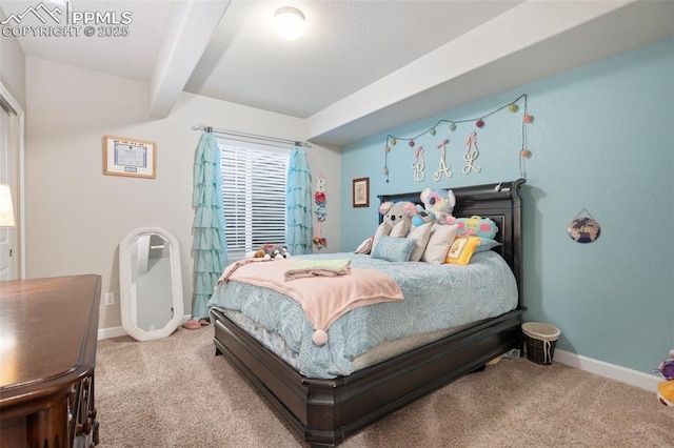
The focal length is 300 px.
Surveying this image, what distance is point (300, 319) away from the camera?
154 cm

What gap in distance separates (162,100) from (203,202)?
1094 millimetres

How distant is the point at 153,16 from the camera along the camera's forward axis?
7.18ft

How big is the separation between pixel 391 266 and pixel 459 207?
47.7 inches

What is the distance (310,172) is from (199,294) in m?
2.12

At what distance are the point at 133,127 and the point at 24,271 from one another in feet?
5.35

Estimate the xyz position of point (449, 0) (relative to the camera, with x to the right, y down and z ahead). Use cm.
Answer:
(74, -147, 199)

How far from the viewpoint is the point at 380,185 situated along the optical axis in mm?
4059

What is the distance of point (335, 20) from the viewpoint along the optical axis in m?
2.20

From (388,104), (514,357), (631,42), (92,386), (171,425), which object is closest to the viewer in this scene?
(92,386)

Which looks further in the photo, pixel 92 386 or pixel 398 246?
pixel 398 246

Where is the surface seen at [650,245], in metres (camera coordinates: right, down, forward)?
(2.11, 0.15, 2.04)

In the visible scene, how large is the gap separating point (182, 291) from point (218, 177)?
1.35 metres

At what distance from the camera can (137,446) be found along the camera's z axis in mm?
1519

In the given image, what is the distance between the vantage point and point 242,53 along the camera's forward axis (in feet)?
8.58

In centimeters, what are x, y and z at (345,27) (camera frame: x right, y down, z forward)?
(7, -147, 228)

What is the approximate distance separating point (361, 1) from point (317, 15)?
33 cm

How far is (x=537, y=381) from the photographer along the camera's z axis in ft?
7.00

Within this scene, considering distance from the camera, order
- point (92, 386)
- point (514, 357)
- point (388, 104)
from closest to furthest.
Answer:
point (92, 386) < point (514, 357) < point (388, 104)

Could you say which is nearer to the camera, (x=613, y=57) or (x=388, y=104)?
(x=613, y=57)

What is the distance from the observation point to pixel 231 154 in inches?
150

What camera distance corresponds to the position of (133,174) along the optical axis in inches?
124

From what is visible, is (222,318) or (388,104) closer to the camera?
(222,318)
